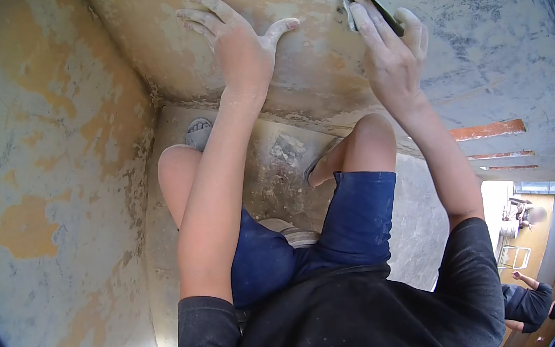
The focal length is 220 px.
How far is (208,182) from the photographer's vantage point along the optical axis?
25.1 centimetres

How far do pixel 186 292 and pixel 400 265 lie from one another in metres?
1.386

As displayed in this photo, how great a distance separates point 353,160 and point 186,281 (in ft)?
1.297

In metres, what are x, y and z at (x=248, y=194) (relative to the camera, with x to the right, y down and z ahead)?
(-0.117, 0.084, 0.867)

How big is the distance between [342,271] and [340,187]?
19.2 cm

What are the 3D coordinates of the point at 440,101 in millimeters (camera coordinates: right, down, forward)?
(388, -166, 382)

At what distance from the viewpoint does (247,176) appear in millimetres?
868

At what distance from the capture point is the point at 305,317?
0.275 m

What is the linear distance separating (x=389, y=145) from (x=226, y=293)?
0.418m

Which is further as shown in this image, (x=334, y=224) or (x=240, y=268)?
(x=334, y=224)

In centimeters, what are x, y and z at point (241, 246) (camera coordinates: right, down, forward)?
(-6.0, 12.2, 33.9)

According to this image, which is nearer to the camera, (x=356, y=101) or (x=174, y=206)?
(x=174, y=206)

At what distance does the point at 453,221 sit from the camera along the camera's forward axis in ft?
0.929

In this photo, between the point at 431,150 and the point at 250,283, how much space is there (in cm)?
36.6

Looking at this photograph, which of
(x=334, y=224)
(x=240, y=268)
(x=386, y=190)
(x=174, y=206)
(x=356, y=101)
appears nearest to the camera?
(x=174, y=206)

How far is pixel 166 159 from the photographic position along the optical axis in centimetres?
30.0

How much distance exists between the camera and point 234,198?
0.902 feet

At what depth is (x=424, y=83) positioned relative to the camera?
336 mm

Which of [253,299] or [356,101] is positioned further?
[356,101]

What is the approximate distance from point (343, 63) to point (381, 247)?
38.7 centimetres

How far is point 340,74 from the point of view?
0.393m

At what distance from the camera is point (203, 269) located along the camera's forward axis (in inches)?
9.90

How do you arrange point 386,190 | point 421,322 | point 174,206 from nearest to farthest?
point 421,322
point 174,206
point 386,190
